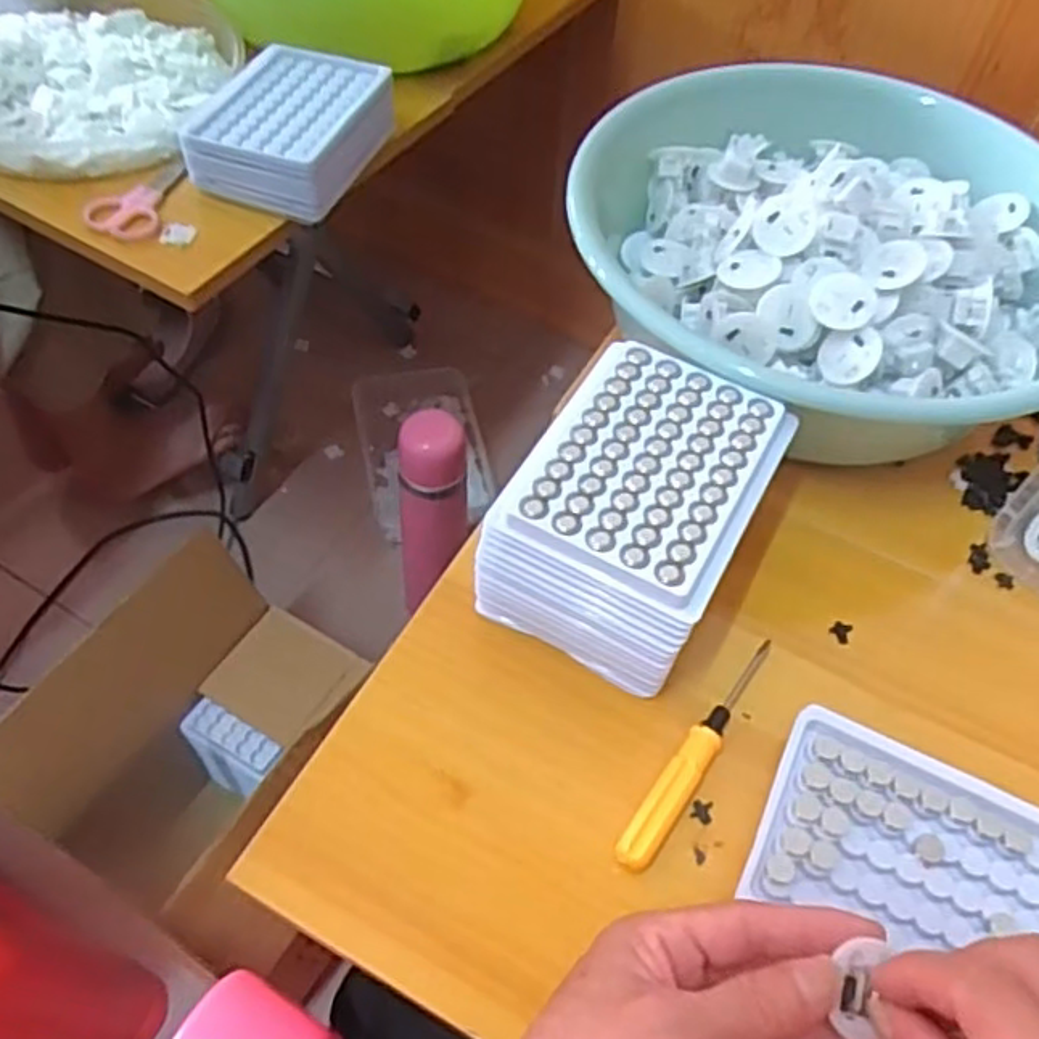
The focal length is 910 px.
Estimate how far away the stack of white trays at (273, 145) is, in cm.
62.6
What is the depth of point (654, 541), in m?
0.39
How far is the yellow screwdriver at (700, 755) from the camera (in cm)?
40.7
